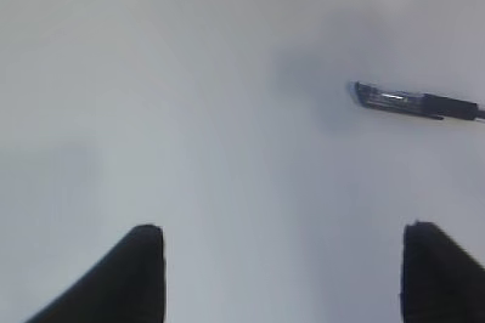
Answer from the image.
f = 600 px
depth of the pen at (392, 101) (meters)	0.330
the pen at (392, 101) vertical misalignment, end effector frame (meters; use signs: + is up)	-0.042
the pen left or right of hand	right
